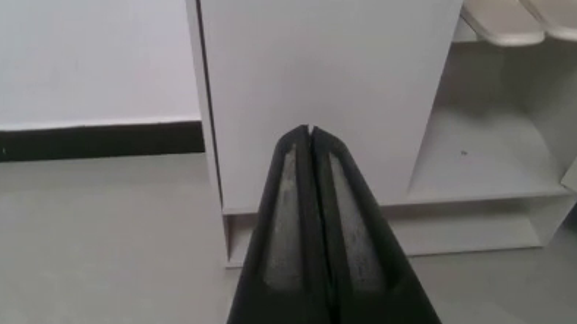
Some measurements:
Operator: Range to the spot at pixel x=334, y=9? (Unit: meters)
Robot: 0.386m.
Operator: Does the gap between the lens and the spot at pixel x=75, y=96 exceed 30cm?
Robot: Yes.
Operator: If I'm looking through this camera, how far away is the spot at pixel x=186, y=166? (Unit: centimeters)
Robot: 75.8cm.
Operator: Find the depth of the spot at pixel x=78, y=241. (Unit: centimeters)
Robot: 66.7cm.
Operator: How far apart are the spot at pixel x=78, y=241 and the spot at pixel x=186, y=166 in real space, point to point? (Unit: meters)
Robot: 0.194m.
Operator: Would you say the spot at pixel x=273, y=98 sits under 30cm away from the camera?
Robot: No.
